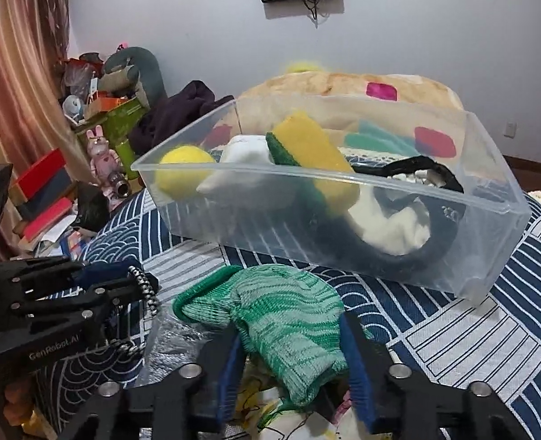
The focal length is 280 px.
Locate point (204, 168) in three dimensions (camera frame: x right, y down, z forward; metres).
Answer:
(-0.038, -0.030, 0.156)

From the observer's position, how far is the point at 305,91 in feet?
2.28

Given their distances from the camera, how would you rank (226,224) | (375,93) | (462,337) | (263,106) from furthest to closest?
(375,93), (263,106), (226,224), (462,337)

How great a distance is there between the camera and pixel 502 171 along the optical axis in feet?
0.36

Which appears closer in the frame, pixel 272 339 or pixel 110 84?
pixel 272 339

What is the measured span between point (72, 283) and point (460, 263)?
0.823 feet

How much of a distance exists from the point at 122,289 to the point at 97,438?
0.418 ft

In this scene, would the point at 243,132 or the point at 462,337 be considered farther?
the point at 243,132

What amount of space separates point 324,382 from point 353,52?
153.5 centimetres

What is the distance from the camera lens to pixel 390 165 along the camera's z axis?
201mm

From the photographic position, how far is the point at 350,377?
0.08 meters

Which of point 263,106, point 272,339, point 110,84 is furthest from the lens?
point 110,84

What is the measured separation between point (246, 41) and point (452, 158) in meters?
1.48

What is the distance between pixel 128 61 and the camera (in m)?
1.38

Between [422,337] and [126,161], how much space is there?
1117 millimetres

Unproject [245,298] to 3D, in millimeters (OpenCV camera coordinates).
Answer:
(-10, 31, 106)

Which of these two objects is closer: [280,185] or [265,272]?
[265,272]

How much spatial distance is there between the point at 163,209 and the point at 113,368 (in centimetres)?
12.4

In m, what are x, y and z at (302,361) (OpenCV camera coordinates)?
(0.011, 0.049, 0.087)

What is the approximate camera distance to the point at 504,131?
115.9 centimetres

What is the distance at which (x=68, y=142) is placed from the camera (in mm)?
1364

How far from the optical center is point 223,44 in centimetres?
135.4

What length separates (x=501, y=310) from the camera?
0.12 m
